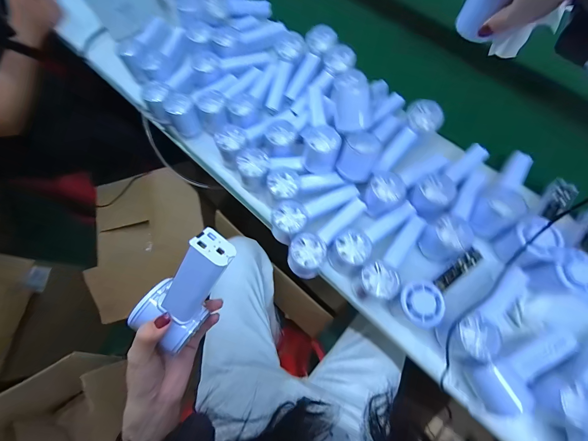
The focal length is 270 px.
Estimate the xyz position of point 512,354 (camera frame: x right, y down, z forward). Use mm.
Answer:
(290, 178, 357)

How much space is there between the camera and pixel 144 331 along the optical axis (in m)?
0.243

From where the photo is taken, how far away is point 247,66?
1.759 ft

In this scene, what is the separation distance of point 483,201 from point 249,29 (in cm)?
53.3

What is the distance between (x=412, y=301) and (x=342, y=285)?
11.0 centimetres

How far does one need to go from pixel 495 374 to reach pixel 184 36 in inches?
30.32

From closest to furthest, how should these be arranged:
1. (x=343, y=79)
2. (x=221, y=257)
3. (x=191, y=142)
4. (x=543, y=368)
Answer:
(x=221, y=257), (x=543, y=368), (x=343, y=79), (x=191, y=142)

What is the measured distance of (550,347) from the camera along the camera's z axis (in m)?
0.356

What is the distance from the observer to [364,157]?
16.71 inches

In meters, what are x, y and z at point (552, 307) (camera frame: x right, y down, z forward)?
(0.375, 0.126, 0.390)

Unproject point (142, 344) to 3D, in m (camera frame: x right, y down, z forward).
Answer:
(-0.137, 0.112, 0.244)

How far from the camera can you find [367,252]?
15.54 inches

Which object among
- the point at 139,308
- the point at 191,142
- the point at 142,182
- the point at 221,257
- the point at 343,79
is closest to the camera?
the point at 221,257

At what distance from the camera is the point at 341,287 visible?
0.437 metres

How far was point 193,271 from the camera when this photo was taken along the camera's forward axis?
0.708 ft

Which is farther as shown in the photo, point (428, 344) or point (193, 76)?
point (193, 76)

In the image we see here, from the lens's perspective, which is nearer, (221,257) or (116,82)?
(221,257)

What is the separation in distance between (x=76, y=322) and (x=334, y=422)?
0.955m

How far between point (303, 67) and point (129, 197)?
0.790 metres

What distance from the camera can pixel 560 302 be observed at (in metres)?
0.397

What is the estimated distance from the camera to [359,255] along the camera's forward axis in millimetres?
393

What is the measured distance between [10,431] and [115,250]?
18.58 inches

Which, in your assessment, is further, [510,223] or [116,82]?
[116,82]
